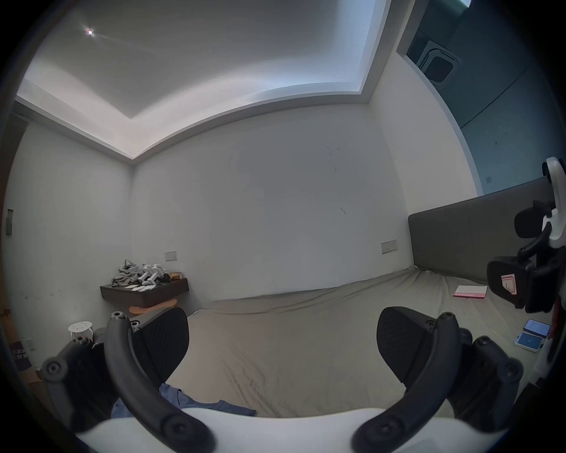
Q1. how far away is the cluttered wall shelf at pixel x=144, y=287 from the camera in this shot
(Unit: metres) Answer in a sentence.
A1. The distance between the lens and the cluttered wall shelf at pixel x=144, y=287 is 1.01m.

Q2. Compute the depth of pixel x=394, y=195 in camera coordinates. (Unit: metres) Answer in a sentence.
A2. From the lens, pixel x=394, y=195 is about 1.37m away.

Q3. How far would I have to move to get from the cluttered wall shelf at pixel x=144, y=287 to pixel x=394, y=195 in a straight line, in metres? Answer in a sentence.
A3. distance from the cluttered wall shelf at pixel x=144, y=287 to pixel x=394, y=195 is roughly 2.40m

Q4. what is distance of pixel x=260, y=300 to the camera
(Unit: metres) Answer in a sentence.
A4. In camera coordinates, pixel x=260, y=300 has a depth of 1.32m.

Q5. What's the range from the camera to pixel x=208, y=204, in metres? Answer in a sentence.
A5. From where the picture was taken, pixel x=208, y=204 is about 1.54m away.

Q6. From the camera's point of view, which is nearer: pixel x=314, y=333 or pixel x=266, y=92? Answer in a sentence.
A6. When pixel x=314, y=333 and pixel x=266, y=92 are compared by distance to the camera, the closer is pixel x=314, y=333.

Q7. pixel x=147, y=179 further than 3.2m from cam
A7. No.

